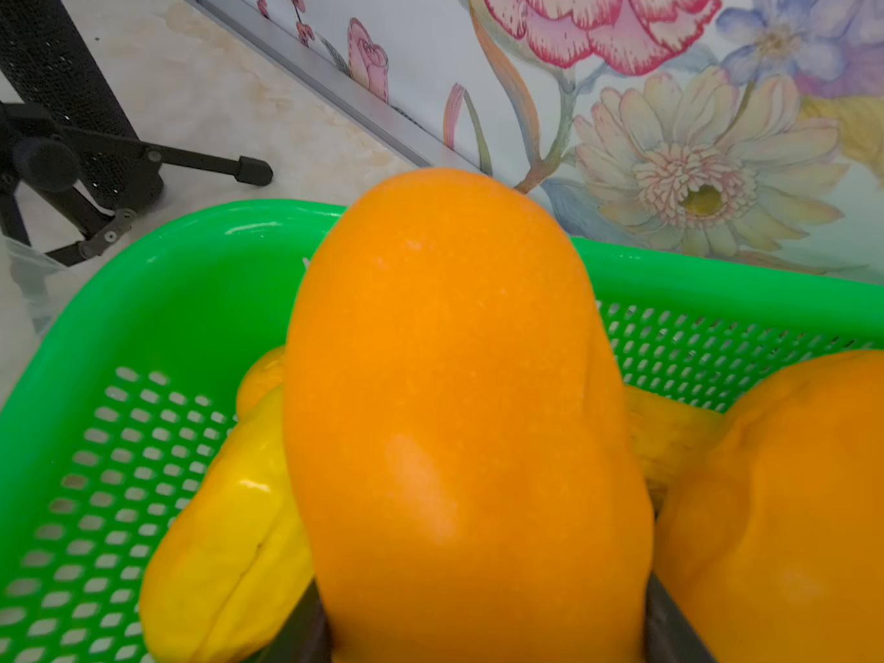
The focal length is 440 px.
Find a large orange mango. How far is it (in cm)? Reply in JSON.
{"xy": [473, 501], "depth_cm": 6.1}
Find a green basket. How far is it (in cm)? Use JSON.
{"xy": [19, 631], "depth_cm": 12.9}
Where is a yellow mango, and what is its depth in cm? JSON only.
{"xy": [227, 580], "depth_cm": 13.7}
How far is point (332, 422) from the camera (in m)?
0.064
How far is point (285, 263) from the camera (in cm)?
17.0
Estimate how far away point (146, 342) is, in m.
0.161
